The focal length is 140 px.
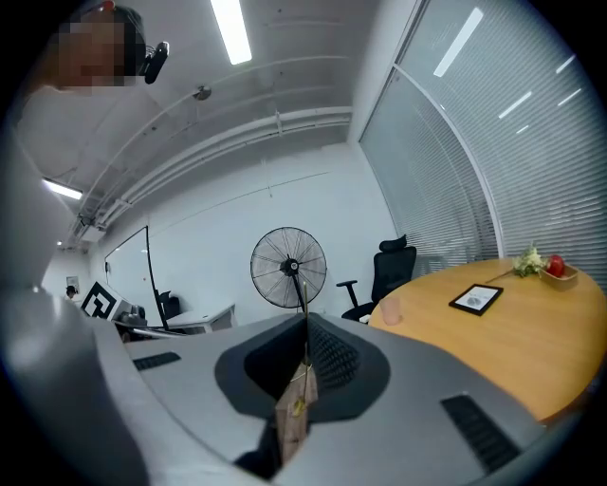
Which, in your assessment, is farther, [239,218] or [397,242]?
[239,218]

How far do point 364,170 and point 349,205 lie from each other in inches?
21.63

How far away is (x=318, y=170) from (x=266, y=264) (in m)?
1.453

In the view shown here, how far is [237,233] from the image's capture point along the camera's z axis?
1767 millimetres

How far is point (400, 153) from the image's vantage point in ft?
3.561

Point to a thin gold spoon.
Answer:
(305, 297)

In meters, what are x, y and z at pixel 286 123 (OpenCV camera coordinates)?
(-0.234, -1.486, 1.478)

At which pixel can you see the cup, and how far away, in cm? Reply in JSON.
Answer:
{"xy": [391, 310], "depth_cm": 48.1}

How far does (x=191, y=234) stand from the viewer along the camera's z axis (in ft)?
5.766

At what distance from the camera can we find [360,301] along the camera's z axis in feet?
5.501

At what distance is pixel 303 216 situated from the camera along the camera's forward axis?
1794 mm

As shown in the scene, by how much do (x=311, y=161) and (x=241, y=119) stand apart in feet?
3.628

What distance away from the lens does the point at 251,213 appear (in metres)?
1.798

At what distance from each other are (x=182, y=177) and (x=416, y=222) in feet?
11.007

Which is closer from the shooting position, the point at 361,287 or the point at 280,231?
the point at 280,231

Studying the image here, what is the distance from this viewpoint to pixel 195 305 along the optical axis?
1660 mm

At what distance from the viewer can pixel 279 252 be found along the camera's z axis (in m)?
1.344

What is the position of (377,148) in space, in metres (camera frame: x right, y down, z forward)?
(0.820, -1.087, 1.375)
